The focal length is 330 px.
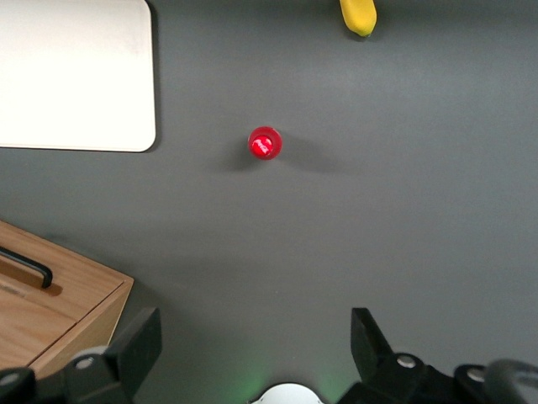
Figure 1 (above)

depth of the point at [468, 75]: 57.4 centimetres
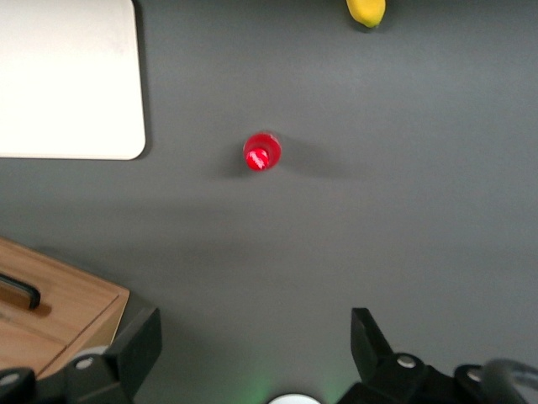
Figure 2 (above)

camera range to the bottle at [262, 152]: 41.1 centimetres
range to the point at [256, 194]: 56.9 centimetres
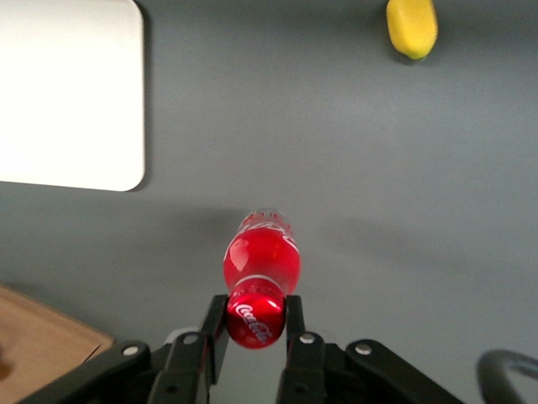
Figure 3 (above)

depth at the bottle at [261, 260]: 17.8 centimetres
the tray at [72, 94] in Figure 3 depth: 46.1 centimetres
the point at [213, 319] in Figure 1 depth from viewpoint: 68.3 centimetres
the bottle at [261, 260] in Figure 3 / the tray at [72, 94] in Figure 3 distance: 44.2 centimetres
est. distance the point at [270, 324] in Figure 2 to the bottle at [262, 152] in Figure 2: 38.1 centimetres
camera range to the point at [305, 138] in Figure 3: 46.5 centimetres
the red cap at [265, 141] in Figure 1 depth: 46.8 centimetres
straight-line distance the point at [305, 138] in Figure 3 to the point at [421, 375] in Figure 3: 40.1 centimetres
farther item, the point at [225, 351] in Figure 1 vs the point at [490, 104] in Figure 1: the point at [225, 351] in Figure 1
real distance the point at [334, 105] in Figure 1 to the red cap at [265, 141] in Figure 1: 19.3 centimetres
